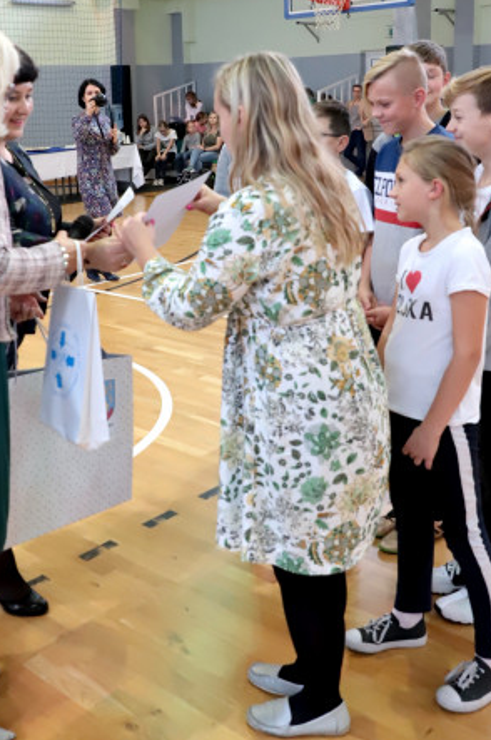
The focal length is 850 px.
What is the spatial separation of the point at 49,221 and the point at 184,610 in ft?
3.79

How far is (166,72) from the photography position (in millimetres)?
15405

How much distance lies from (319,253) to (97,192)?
5.42 m

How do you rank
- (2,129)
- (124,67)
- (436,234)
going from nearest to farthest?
1. (2,129)
2. (436,234)
3. (124,67)

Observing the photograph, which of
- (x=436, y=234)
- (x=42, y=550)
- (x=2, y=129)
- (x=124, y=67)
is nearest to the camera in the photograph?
(x=2, y=129)

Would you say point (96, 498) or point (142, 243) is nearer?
point (142, 243)

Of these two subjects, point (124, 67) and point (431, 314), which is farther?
point (124, 67)

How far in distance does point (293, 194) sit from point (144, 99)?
48.9 feet

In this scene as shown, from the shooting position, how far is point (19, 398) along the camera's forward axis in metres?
1.86

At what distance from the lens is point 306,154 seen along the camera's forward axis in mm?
1559

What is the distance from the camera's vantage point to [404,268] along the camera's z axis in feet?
6.64

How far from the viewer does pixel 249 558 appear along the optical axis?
1789 millimetres

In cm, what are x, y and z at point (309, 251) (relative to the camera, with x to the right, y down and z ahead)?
(12, -22, 156)

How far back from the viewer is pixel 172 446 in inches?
140

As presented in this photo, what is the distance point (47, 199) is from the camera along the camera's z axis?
2.20 metres

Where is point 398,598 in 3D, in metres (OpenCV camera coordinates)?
(0.38, 0.57, 2.29)

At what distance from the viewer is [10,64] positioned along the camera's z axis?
61.6 inches

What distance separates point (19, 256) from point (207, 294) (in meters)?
0.36

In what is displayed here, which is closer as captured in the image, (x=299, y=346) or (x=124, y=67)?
(x=299, y=346)

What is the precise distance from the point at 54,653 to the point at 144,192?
33.9ft

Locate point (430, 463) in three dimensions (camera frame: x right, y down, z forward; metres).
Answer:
(0.41, 0.20, 1.97)

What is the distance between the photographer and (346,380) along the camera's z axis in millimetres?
1657

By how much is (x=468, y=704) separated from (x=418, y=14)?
410 inches
